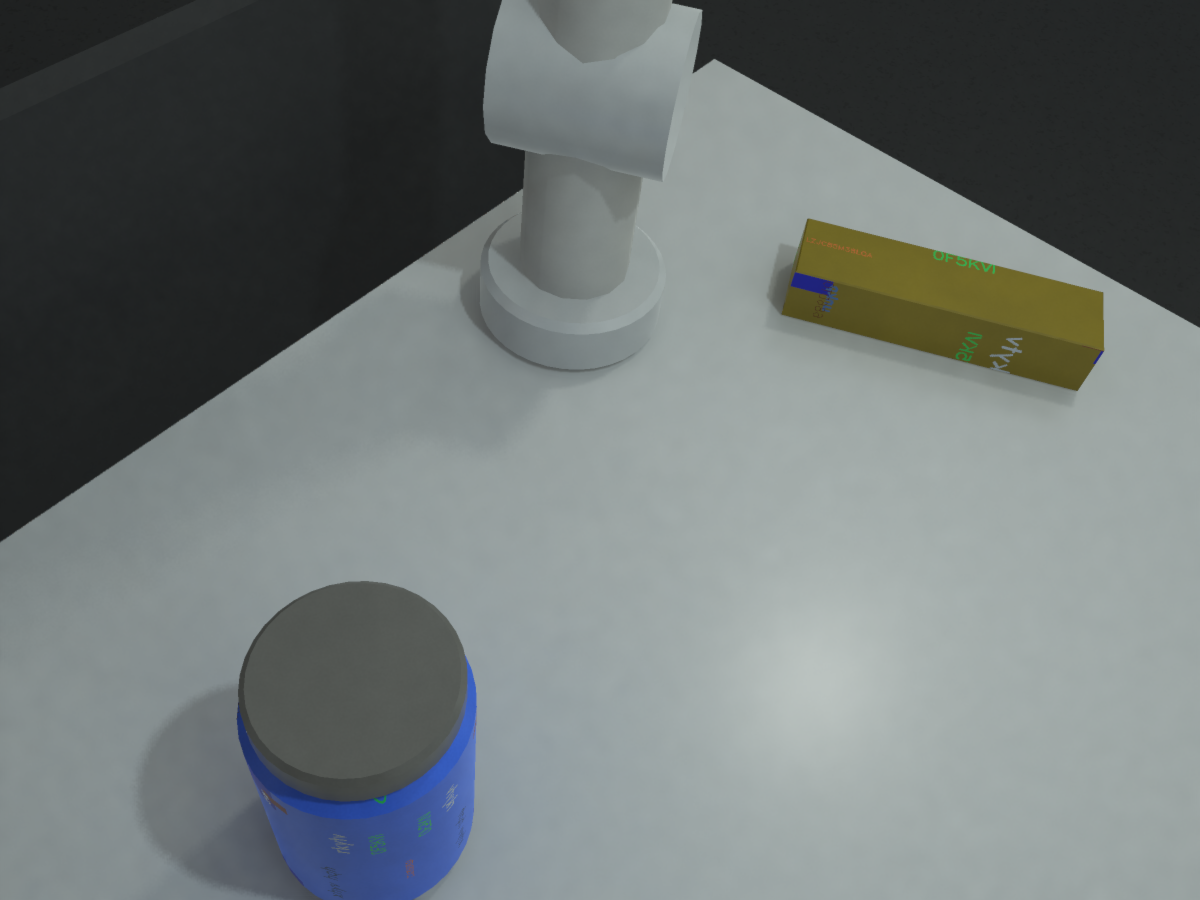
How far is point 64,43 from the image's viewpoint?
1962mm

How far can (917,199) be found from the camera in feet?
2.35

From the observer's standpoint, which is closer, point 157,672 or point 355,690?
point 355,690

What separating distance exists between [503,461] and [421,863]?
214 millimetres

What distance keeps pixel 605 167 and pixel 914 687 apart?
27.3 centimetres

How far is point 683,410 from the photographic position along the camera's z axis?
0.59 metres

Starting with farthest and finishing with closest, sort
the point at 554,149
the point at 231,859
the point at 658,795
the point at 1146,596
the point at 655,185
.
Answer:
the point at 655,185 → the point at 1146,596 → the point at 554,149 → the point at 658,795 → the point at 231,859

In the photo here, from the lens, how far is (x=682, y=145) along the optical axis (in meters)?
0.73

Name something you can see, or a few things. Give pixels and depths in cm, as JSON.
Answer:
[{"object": "box", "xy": [946, 305], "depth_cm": 61.1}]

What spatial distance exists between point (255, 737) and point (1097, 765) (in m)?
0.36

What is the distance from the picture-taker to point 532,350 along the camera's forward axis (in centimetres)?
59.2

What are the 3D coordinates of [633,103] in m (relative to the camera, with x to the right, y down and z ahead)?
(0.014, -0.146, 0.479)

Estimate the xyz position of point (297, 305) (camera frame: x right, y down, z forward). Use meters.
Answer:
(-0.198, -0.094, 0.743)

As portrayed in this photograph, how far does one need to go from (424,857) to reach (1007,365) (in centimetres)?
41.3

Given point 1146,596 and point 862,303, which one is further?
point 862,303

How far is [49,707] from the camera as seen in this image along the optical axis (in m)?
0.47

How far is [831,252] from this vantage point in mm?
628

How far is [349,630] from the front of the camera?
1.189 feet
